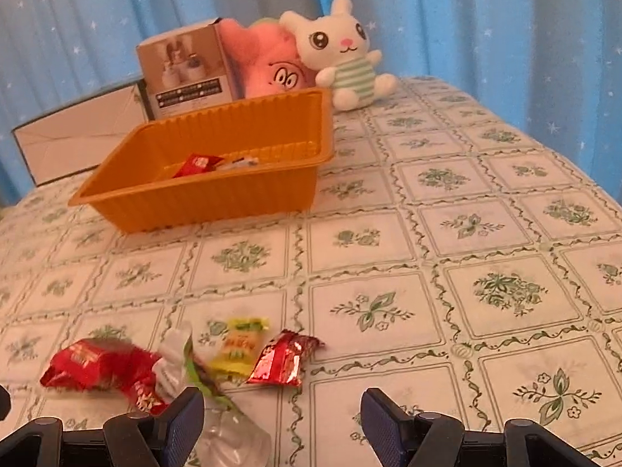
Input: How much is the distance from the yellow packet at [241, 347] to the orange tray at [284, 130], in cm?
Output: Roughly 34.6 cm.
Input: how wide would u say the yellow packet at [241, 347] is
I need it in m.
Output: Looks like 0.026 m.
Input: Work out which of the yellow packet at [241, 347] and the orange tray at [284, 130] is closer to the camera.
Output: Going with the yellow packet.
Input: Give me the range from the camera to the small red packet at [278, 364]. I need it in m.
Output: Approximately 0.244 m.
